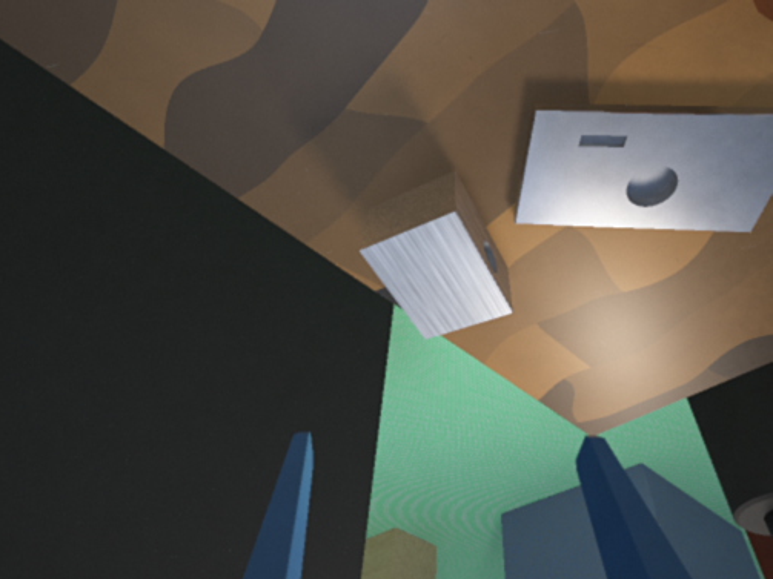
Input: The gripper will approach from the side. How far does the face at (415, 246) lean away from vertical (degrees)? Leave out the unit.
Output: 90
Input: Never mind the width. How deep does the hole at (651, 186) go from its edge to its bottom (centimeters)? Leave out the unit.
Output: 0.8
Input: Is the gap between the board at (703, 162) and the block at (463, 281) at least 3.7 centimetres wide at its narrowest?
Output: no
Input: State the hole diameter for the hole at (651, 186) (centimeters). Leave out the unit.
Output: 2.5
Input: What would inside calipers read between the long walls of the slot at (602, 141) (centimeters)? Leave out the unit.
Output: 0.6
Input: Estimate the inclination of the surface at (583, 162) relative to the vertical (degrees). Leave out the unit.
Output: 90
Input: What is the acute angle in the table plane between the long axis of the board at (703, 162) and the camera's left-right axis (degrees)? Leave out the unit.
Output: 1
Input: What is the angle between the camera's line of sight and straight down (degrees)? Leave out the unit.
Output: 43
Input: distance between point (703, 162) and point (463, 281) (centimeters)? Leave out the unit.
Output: 13.6
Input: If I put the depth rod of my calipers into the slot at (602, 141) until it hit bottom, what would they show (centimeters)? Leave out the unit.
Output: 0.3
